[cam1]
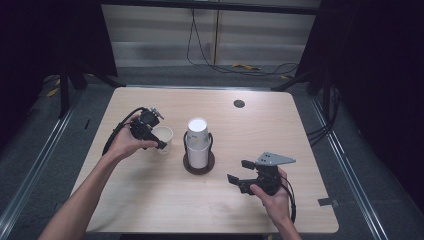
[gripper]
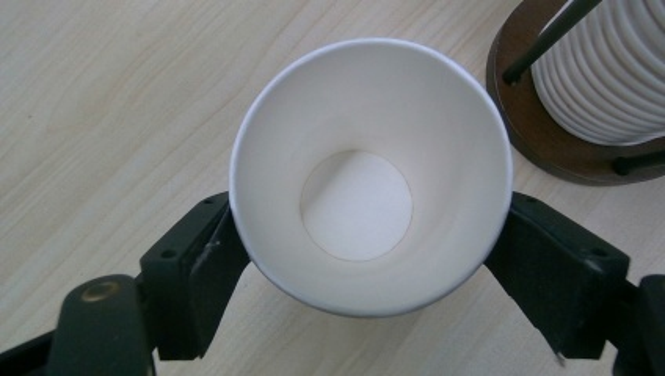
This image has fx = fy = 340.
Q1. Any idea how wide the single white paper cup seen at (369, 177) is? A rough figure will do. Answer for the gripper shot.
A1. 0.06 m

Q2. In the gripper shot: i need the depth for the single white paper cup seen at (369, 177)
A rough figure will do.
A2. 0.14 m

